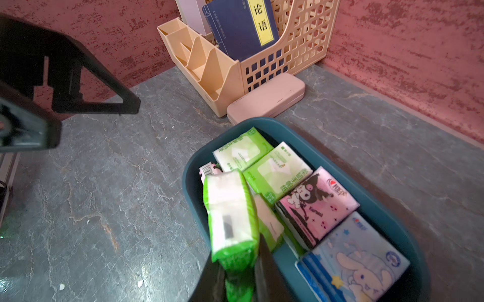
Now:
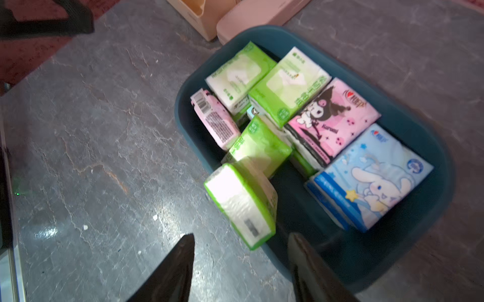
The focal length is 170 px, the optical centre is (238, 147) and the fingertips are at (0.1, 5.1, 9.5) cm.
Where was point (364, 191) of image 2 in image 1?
[348, 279]
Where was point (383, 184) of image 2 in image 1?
[365, 274]
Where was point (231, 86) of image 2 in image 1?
[233, 161]
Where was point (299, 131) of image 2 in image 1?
[289, 210]
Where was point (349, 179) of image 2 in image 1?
[334, 263]
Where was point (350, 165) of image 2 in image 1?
[335, 249]
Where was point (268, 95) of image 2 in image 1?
[258, 178]
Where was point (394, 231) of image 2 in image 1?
out of view
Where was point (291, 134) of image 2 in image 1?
[282, 212]
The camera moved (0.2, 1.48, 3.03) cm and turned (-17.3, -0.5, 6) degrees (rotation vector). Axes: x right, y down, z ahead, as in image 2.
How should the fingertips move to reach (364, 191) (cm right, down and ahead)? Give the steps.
Same point in image 1: (348, 279)
Lens distortion: small
Without the rotation = (348, 279) rotated by (17.3, 0.5, -6) degrees = (342, 201)
Disparity in x = 342 − 364 = -22 px
Pixels from centre = 342 − 238 = 104 px
Depth = (focal length × move right − pixels from centre × move ahead) ÷ disparity = (170 × 0.2 − 104 × 3.03) ÷ (-22) = (34 − 315.12) ÷ (-22) = -281.12 ÷ (-22) = 12.8 cm
Right of the camera ≈ 9.5 cm
Down from the camera ≈ 3.1 cm
From the fingertips = (right, down, depth) − fingertips = (9.5, 3.1, 12.8) − (0.1, 5.1, 9.5) = (9.4, -2.0, 3.3) cm
Between the fingers? no
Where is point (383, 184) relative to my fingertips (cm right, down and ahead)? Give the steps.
Same point in image 1: (365, 274)
Lens distortion: small
Without the rotation = (365, 274) rotated by (17.3, 0.5, -6) degrees = (357, 196)
Disparity in x = 357 − 383 = -26 px
Pixels from centre = 357 − 238 = 119 px
Depth = (focal length × move right − pixels from centre × move ahead) ÷ disparity = (170 × 0.2 − 119 × 3.03) ÷ (-26) = (34 − 360.57) ÷ (-26) = -326.57 ÷ (-26) = 12.6 cm
Right of the camera ≈ 10.8 cm
Down from the camera ≈ 2.6 cm
From the fingertips = (right, down, depth) − fingertips = (10.8, 2.6, 12.6) − (0.1, 5.1, 9.5) = (10.7, -2.5, 3.1) cm
Between the fingers? no
